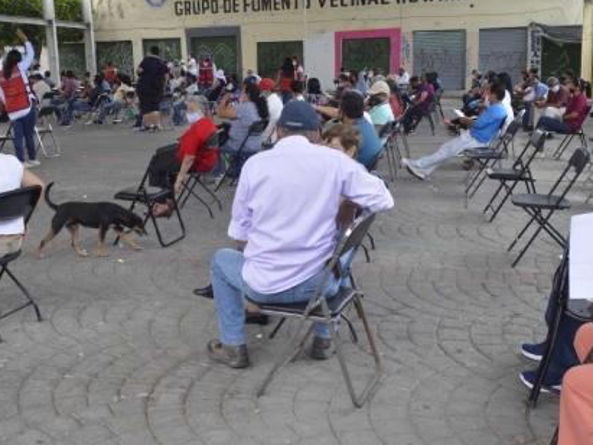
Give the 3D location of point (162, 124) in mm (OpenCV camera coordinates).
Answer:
(-3158, -2290, 16657)

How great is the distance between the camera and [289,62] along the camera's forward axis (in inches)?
531

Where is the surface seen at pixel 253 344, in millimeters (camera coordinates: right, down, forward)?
(-254, 710, 4192)

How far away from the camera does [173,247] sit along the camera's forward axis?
6.33 metres

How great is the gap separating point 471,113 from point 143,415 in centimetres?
1232

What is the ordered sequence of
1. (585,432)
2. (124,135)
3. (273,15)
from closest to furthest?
(585,432) → (124,135) → (273,15)

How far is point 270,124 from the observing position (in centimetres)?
923

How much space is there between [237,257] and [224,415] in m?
0.78

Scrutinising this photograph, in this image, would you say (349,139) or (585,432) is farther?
(349,139)

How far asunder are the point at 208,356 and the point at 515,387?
5.31ft

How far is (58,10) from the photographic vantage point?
28295 mm

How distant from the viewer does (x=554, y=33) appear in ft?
85.4

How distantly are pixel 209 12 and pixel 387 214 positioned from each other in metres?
24.0

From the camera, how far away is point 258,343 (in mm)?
4213

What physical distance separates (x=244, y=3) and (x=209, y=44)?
2249mm

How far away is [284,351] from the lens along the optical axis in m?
4.08

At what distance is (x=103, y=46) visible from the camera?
30883mm

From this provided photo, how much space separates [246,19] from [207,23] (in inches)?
67.4

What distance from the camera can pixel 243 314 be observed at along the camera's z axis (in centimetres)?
383

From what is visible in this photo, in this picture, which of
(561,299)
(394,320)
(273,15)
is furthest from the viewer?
(273,15)

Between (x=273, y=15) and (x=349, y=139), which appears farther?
(x=273, y=15)

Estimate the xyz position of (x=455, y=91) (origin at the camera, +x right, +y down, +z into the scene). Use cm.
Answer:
(608, -502, 2774)

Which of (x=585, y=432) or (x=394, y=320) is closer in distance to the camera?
(x=585, y=432)
